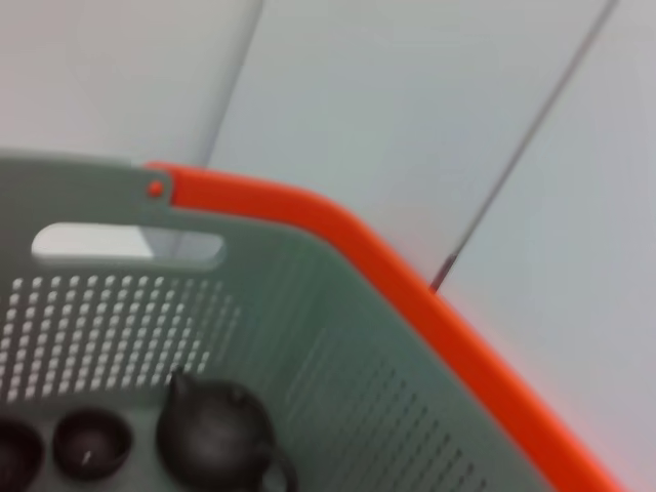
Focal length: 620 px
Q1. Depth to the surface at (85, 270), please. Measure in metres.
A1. Around 0.35 metres.

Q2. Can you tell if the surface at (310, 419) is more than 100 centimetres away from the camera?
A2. No.

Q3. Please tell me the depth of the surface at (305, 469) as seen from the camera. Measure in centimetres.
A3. About 45 centimetres.

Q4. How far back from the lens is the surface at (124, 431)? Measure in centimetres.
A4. 41 centimetres.

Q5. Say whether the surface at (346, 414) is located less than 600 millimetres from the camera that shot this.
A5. Yes.

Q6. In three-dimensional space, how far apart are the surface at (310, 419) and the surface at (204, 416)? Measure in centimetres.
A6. Close to 8 centimetres.

